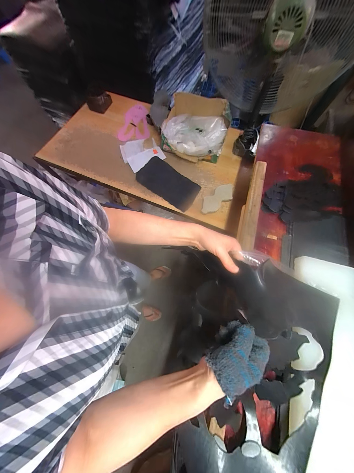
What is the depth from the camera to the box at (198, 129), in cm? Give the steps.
Opposite edges: (192, 93), (192, 162)
Real size parallel to the image plane ≈ 33.5 cm
Size in pixels = 162 - 93 = 69 px
Focal length ≈ 150 px
Distance = focal length × real size / size in pixels = 150 × 33.5 / 69 = 72.8 cm
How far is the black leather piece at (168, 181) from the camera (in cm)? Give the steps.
Opposite edges: (143, 167), (193, 201)
Real size parallel to the image plane ≈ 29.0 cm
Size in pixels = √((193 - 143)² + (201 - 167)²) = 60 px
Distance = focal length × real size / size in pixels = 150 × 29.0 / 60 = 72.5 cm
